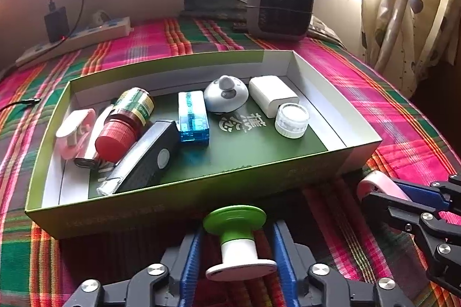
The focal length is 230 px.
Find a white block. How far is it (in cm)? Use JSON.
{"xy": [271, 93], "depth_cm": 18.7}
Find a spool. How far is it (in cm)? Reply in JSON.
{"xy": [238, 249], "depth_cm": 9.9}
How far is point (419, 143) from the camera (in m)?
0.214
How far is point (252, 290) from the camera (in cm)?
10.9
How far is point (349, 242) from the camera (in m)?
0.131
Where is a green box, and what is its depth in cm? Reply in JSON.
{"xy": [163, 209], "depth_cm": 11.6}
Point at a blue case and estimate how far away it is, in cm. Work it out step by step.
Position in the image: (192, 117)
Edge pixels: (178, 118), (207, 118)
Size in pixels = 207 - 178 = 29 px
Real size: about 2.2 cm
Distance = focal length * real size / size in pixels = 230 * 2.2 / 29 = 17.4 cm
